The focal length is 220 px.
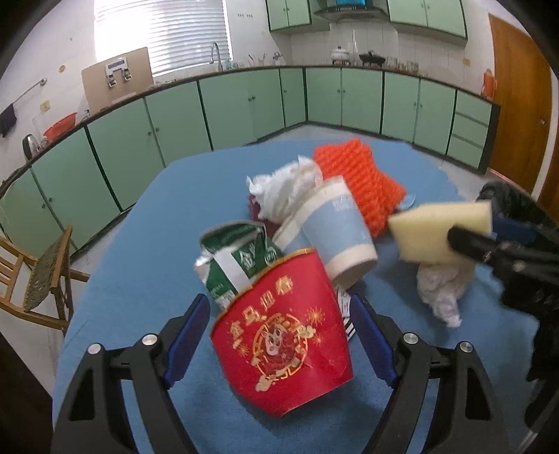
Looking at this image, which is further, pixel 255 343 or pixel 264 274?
pixel 264 274

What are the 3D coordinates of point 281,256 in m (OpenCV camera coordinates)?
(0.002, 0.016, 0.182)

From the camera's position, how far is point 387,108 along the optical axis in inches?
63.09

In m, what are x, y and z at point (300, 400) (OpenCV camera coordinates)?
(0.009, 0.073, 0.076)

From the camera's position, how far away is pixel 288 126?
2123mm

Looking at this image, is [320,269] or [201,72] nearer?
[320,269]

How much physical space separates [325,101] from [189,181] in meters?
2.260

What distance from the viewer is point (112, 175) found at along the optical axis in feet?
3.391

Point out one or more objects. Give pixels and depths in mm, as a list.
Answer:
- white tissue wad [290,189]: 178 mm
- blue-and-white paper cup [335,231]: 148 mm
- orange chenille cloth [360,185]: 183 mm
- crushed green carton [238,258]: 163 mm
- red paper cup [283,335]: 101 mm
- blue tablecloth [140,251]: 227 mm

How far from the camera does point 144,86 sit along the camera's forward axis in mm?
1032

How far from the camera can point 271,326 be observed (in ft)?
0.357

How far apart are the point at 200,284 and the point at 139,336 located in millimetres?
79

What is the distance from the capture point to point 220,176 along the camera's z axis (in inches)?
13.55

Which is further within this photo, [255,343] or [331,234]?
[331,234]

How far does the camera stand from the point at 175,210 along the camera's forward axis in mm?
284

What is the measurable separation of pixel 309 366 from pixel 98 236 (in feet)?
5.384

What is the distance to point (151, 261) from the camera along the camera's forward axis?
0.701 ft

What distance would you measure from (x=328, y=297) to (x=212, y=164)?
1.197ft
